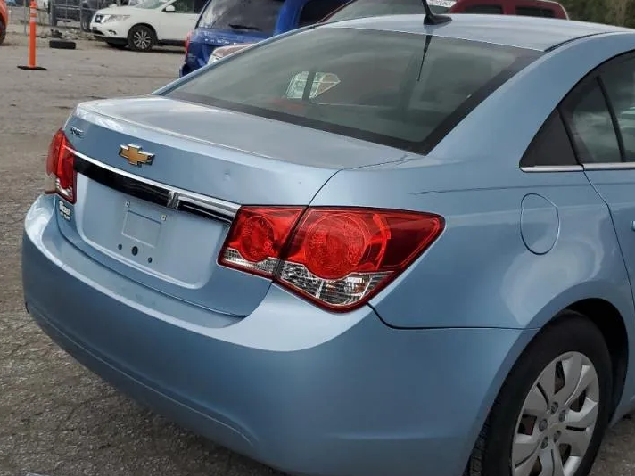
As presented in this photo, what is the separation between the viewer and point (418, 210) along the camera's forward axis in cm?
252

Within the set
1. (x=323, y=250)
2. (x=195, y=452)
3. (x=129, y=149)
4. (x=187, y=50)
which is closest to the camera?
(x=323, y=250)

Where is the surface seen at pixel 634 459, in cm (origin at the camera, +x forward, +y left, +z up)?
(361, -120, -84)

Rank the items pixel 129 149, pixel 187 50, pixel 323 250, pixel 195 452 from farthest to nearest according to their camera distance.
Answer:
pixel 187 50, pixel 195 452, pixel 129 149, pixel 323 250

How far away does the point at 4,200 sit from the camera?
7001 mm

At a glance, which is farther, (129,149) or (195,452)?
(195,452)

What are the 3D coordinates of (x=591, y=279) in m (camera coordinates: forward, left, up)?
(2.89, -0.83, -0.13)

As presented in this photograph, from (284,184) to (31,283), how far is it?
4.01ft

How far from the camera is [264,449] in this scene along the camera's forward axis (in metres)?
2.57

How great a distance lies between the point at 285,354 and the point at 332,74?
132 cm

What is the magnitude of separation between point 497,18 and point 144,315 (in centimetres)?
193

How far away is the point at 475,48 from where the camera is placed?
3325 mm

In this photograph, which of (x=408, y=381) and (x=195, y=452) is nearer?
(x=408, y=381)

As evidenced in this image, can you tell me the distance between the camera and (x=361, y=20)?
3.98 m

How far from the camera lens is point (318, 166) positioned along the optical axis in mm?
2556

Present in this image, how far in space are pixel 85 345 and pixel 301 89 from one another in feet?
3.71

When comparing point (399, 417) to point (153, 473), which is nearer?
point (399, 417)

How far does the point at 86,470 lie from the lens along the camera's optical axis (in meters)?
3.30

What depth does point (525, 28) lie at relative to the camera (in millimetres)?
3540

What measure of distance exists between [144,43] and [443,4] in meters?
17.7

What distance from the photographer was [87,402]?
12.5ft

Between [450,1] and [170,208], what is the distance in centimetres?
828

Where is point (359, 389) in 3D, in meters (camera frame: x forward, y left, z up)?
(2.49, -0.11, -0.39)
